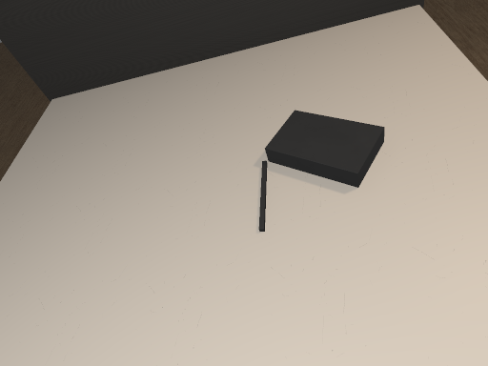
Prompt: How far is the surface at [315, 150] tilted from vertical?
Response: approximately 90°

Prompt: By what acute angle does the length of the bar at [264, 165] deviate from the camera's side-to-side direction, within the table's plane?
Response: approximately 86°

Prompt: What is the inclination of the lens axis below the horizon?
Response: approximately 46°

